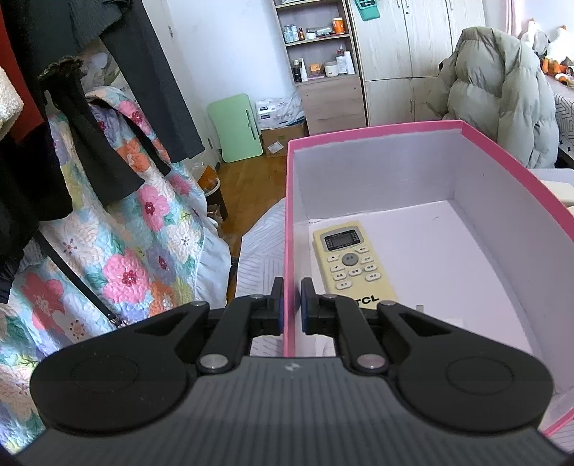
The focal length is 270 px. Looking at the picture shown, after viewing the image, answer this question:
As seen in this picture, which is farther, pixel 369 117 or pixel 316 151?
pixel 369 117

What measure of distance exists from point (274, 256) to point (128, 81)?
0.784 m

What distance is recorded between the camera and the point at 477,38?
638 millimetres

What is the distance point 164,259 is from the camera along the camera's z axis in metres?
0.868

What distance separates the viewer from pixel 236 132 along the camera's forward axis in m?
2.270

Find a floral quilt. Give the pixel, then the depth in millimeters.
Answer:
[125,251], 610 millimeters

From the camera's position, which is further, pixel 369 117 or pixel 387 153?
pixel 369 117

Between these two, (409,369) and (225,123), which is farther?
(225,123)

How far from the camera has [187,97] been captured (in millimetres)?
1888

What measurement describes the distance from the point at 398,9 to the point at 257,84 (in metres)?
1.268

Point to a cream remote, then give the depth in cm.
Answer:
(349, 265), 24.2 cm

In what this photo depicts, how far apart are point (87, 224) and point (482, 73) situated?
4.322 ft

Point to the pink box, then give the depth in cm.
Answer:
[465,128], 23.2 cm

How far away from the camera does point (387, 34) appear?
1.412 meters

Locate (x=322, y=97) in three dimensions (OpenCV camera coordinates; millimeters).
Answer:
(237, -901, 1778)

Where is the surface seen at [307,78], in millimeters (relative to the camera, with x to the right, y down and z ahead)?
(130, -1052, 1764)

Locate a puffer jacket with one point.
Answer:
(502,89)

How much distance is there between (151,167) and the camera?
2.839ft

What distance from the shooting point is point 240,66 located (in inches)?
74.79

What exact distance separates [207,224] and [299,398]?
3.741 feet

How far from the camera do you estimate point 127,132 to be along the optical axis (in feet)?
2.509
